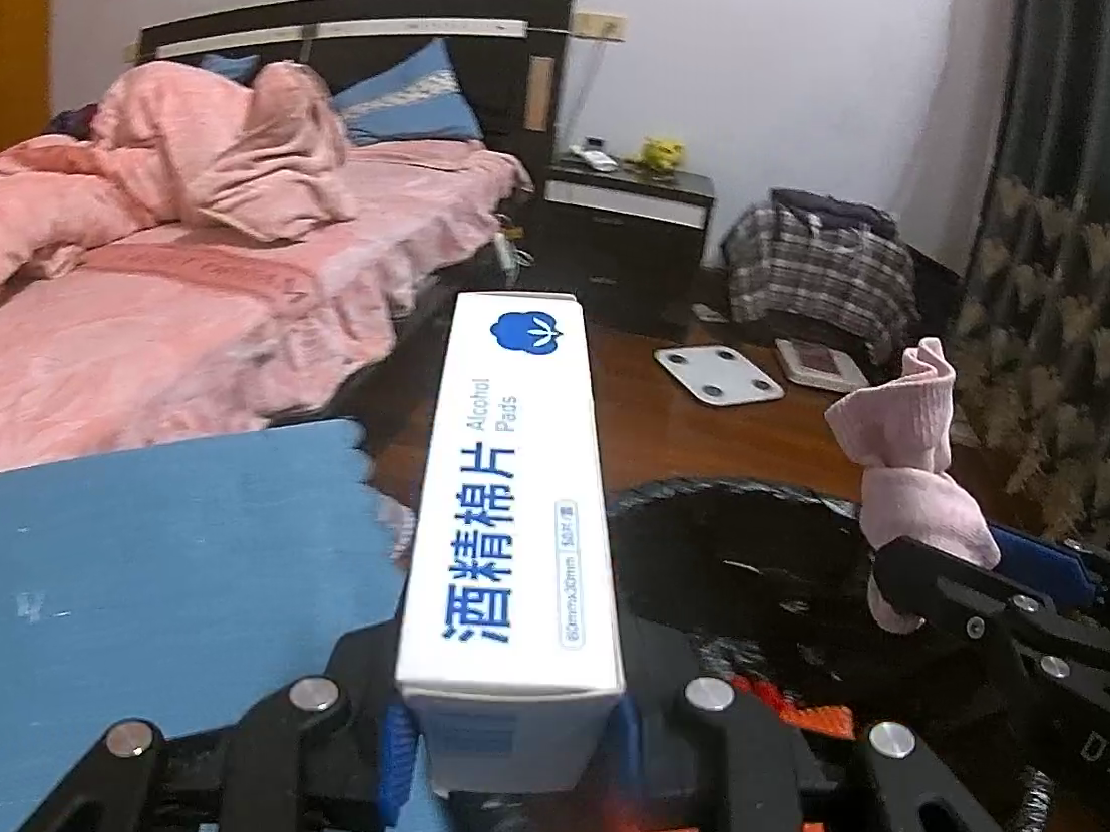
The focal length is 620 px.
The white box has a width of 30 millimetres.
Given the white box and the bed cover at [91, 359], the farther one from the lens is the bed cover.
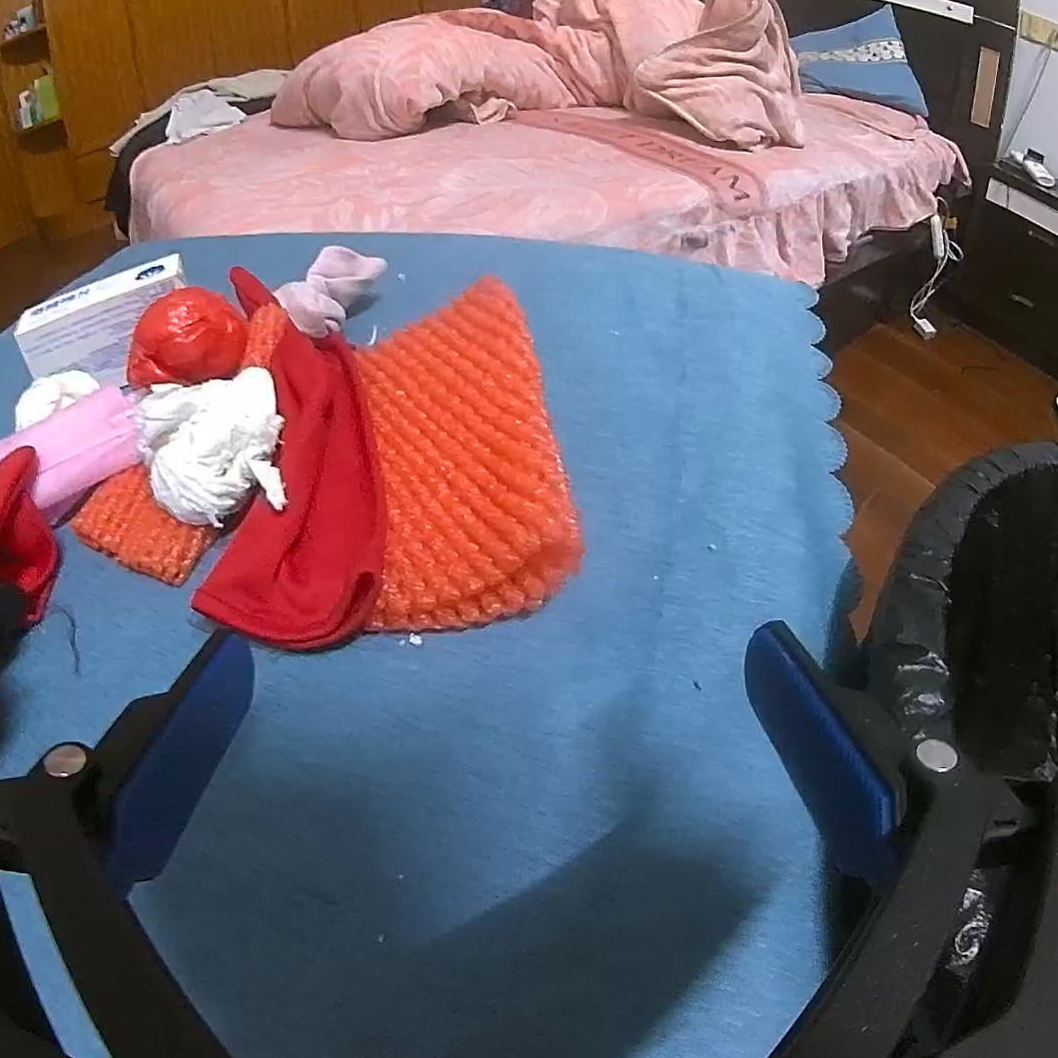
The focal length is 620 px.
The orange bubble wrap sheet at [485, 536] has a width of 62 millimetres.
